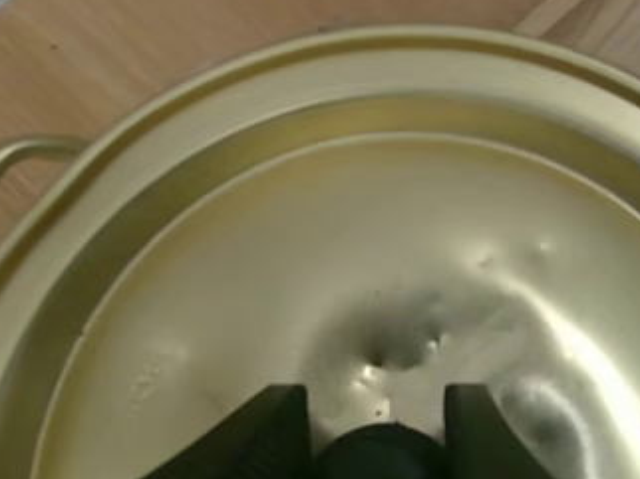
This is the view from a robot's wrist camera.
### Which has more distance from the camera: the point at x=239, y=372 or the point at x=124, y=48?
point at x=124, y=48

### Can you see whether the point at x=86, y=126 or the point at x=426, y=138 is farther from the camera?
point at x=86, y=126

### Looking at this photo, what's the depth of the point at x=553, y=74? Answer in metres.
0.134

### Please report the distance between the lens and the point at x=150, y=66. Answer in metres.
0.297

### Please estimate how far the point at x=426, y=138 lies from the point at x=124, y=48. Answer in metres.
0.187

